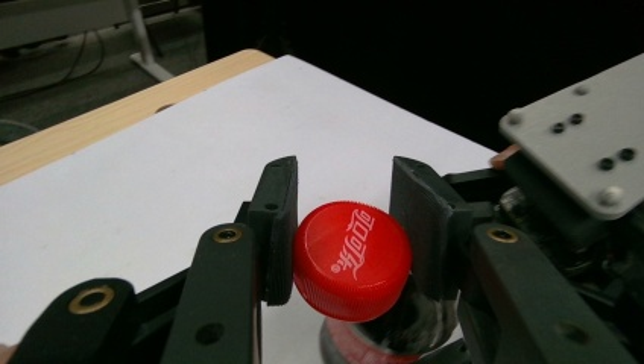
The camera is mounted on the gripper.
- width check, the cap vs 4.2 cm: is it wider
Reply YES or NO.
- NO.
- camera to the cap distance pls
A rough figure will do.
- 8 cm.
